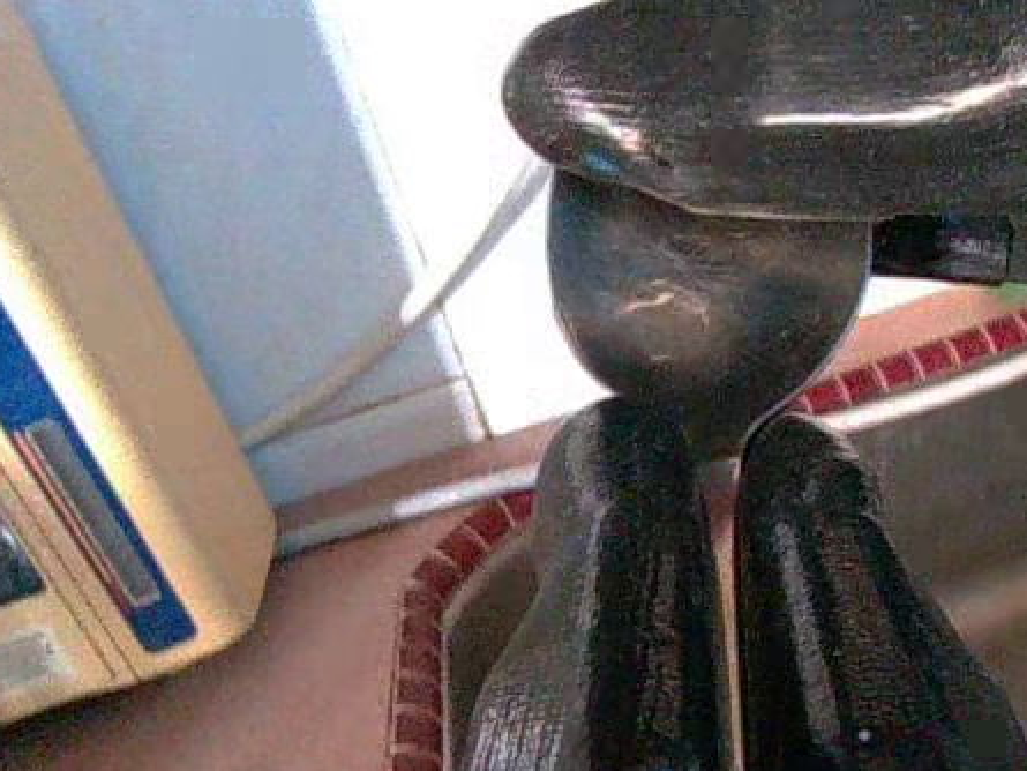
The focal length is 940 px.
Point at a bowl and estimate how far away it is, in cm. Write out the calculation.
Location: (693, 310)
Edges: (551, 301), (831, 350)
Size in pixels = sqrt((831 - 551)^2 + (350 - 301)^2) = 284 px
Actual size ≈ 3.4 cm
Distance from the camera = focal length * actual size / size in pixels = 940 * 3.4 / 284 = 11.3 cm
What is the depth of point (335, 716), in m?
0.313
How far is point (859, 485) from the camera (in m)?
0.087
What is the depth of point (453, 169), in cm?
44.4
